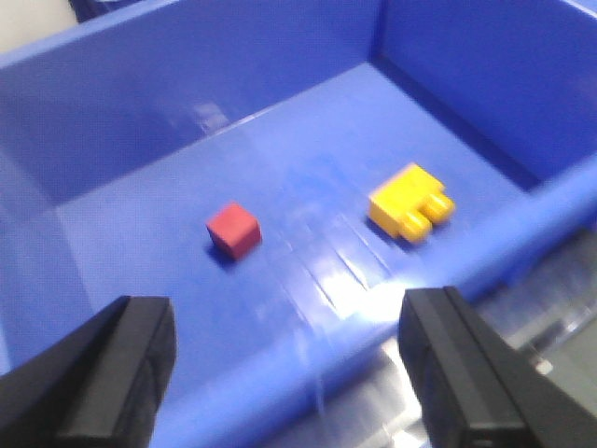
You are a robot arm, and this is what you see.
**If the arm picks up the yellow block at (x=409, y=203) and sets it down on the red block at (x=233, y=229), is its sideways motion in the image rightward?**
no

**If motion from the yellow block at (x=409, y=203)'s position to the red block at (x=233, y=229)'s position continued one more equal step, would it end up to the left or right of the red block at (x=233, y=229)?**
left

